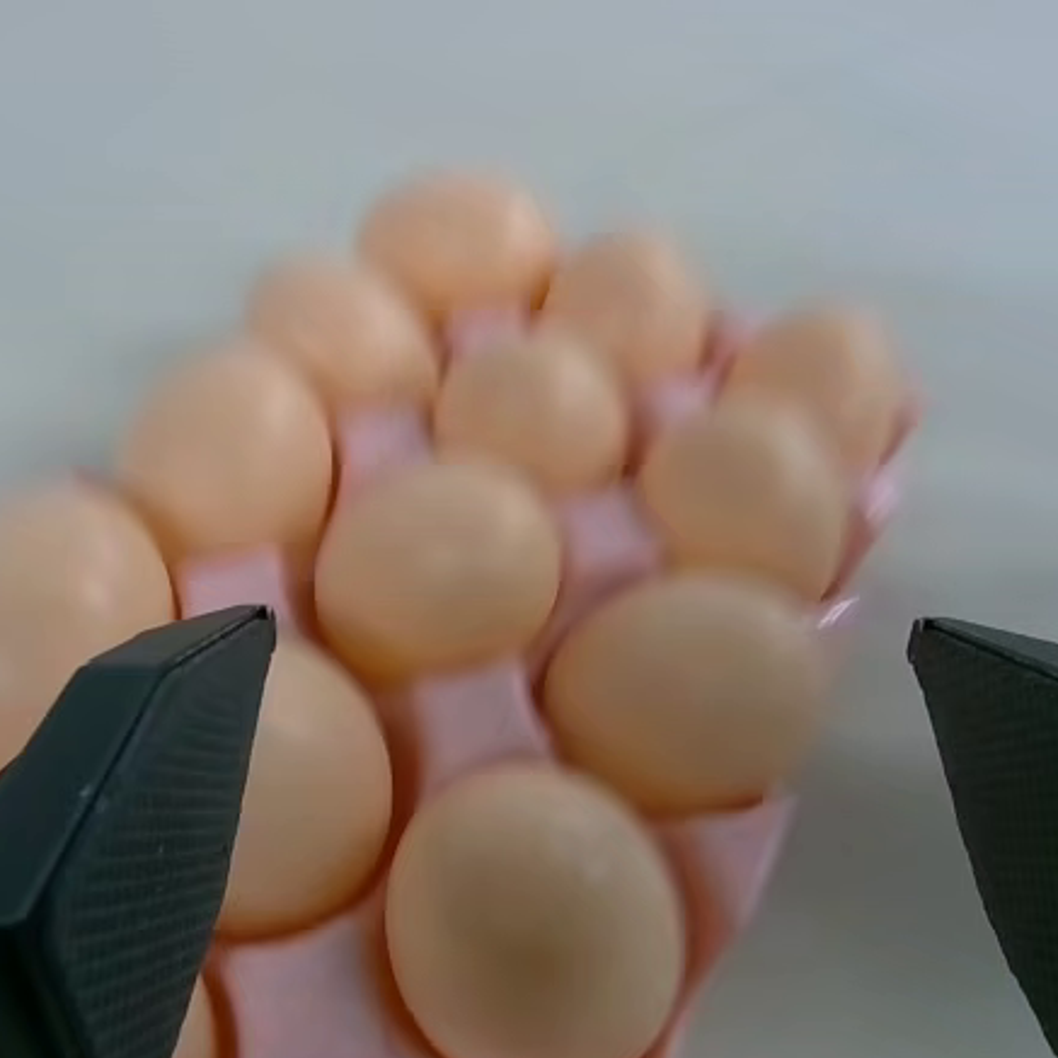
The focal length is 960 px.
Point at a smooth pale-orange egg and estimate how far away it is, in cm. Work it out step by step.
Position in the image: (533, 901)
Opposite edges: (402, 997), (666, 865)
Span in pixels = sqrt((666 - 402)^2 + (997 - 865)^2) = 295 px
Actual span: about 3.6 cm
Depth = focal length * actual span / span in pixels = 960 * 3.6 / 295 = 11.7 cm
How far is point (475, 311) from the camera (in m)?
0.211
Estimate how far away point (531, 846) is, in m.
0.115
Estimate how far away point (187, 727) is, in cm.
7.6
